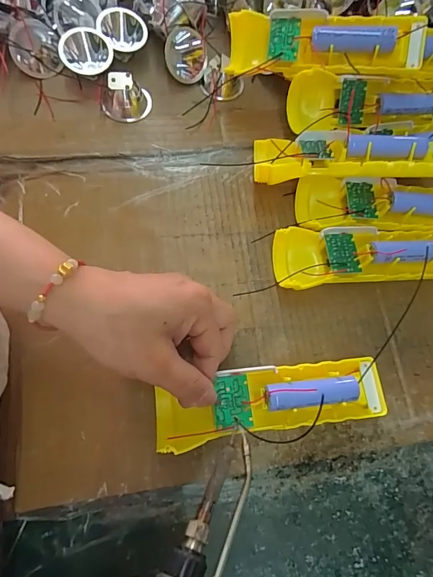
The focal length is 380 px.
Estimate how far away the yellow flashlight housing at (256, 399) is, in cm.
25.7
